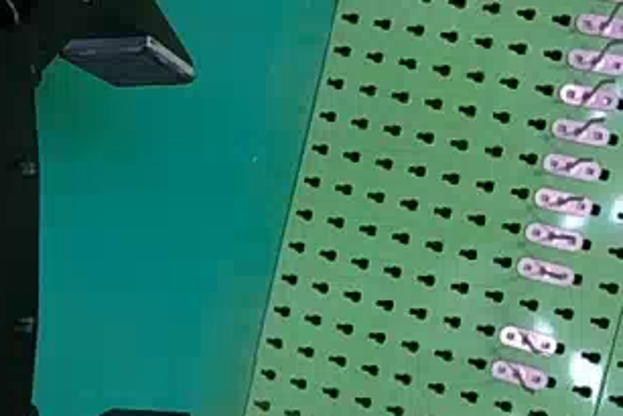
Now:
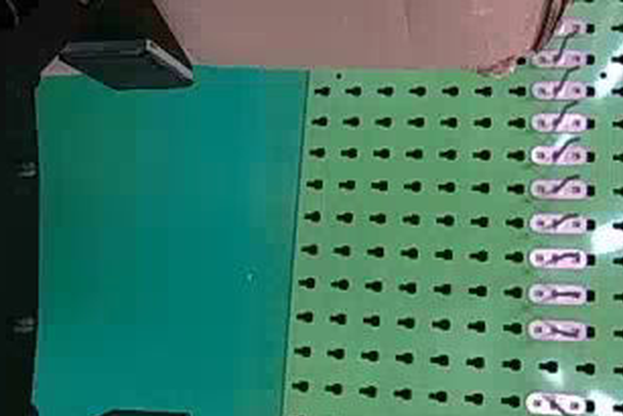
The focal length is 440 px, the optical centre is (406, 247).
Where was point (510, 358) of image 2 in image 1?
[494, 289]
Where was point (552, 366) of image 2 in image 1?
[533, 304]
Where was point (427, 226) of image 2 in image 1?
[440, 146]
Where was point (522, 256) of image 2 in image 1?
[528, 193]
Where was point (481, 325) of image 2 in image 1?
[473, 254]
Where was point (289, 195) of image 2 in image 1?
[307, 87]
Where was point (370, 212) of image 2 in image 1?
[386, 121]
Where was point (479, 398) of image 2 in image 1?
[457, 322]
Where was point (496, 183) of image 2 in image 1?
[517, 115]
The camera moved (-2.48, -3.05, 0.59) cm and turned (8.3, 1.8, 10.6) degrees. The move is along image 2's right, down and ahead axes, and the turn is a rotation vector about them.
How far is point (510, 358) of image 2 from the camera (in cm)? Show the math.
Same point in image 1: (494, 289)
Lens distortion: small
Corrected for the turn = (494, 289) rotated by (-8.3, -1.8, -10.6) degrees = (494, 338)
Parallax in y = 338 - 358 = -20 px
Pixels from centre = 338 - 247 = 91 px
Depth = (focal length * move down - pixels from centre * move ahead) / parallax = (440 * (-3.05) - 91 * 0.59) / (-20) = (-1342 - 53.69) / (-20) = -1395.69 / (-20) = 69.8 cm
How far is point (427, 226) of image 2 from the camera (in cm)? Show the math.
Same point in image 1: (440, 146)
Lens distortion: small
Corrected for the turn = (440, 146) rotated by (-8.3, -1.8, -10.6) degrees = (413, 208)
Parallax in y = 208 - 226 = -18 px
Pixels from centre = 208 - 247 = -39 px
Depth = (focal length * move down - pixels from centre * move ahead) / parallax = (440 * (-3.05) - (-39) * 0.59) / (-18) = (-1342 - (-23.01)) / (-18) = -1318.99 / (-18) = 73.3 cm
